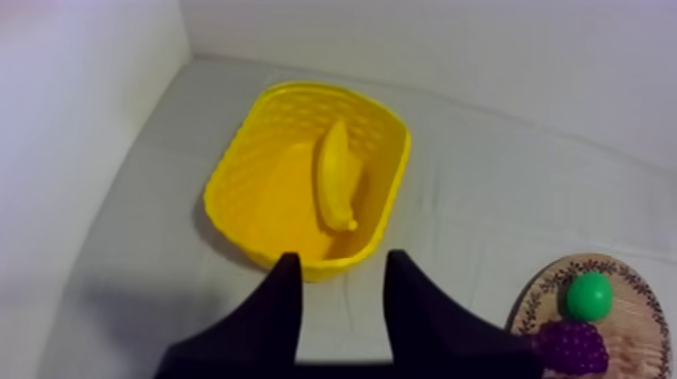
- In terms of distance from the camera, does the surface at column 205, row 156 exceed the surface at column 479, row 304? True or false?
- True
- Distance from camera: which is greater, the surface at column 417, row 74 or the basket seen at column 250, row 196?
- It would be the surface at column 417, row 74.
- Checking: how far is the surface at column 108, row 32 from my camera right now in mm?
- I'd say 447 mm.
- Tell me how far it is between the basket seen at column 250, row 196 and the surface at column 317, row 112. Measure in mm.
- Close to 144 mm.
- In this picture, how far from the camera is the surface at column 322, row 339 in mm?
- Depth: 447 mm.
- Find the depth of the surface at column 91, row 40. Measure in mm.
- Its depth is about 419 mm.
